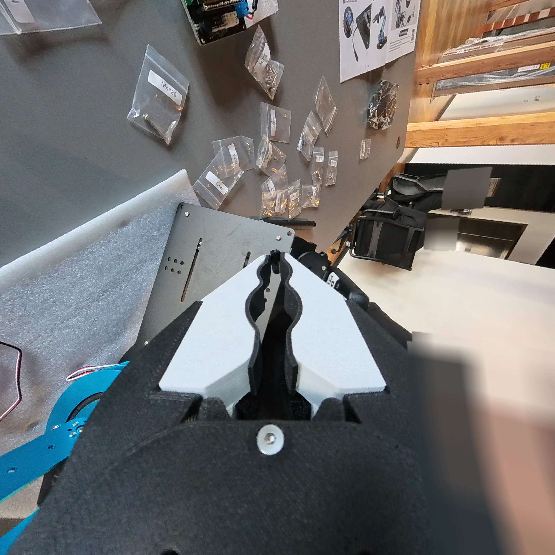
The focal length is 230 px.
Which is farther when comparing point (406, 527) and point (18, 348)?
point (18, 348)

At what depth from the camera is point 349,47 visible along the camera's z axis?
1.313 ft

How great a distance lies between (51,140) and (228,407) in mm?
221

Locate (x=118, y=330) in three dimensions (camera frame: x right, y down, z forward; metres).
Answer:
(-0.161, 0.054, 0.235)

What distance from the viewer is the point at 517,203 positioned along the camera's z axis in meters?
4.076

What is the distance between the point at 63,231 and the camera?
18.5 cm

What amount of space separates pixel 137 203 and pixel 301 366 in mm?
223

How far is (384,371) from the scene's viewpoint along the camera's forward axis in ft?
0.223

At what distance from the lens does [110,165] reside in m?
0.195

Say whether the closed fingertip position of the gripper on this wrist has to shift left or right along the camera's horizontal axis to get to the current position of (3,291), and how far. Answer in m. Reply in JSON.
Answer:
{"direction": "left", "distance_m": 0.195}

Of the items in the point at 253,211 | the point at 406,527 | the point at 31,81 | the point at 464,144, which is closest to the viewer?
the point at 406,527

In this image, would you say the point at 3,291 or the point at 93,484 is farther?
the point at 3,291

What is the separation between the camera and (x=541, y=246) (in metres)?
4.270

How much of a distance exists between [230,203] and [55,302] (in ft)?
0.664

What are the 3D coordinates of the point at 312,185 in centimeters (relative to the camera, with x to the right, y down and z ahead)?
(6.6, -17.3, 43.5)

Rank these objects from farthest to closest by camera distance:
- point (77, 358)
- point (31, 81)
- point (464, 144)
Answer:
point (464, 144), point (77, 358), point (31, 81)

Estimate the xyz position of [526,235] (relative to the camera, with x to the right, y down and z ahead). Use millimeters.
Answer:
(4608, -774, 4313)

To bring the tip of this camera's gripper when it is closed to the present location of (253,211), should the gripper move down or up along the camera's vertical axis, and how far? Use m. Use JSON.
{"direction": "up", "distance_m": 0.082}

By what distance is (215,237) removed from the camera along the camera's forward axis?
236 millimetres

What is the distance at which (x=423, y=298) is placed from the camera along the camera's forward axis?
8.065ft

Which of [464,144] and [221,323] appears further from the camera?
[464,144]

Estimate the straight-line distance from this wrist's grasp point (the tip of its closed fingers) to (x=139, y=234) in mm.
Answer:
154

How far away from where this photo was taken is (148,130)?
8.23 inches

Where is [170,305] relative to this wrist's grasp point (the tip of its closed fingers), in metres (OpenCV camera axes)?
(-0.109, 0.043, 0.086)

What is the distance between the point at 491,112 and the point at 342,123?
23.143ft

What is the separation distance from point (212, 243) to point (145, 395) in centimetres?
18.7

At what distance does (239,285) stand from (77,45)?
213 mm
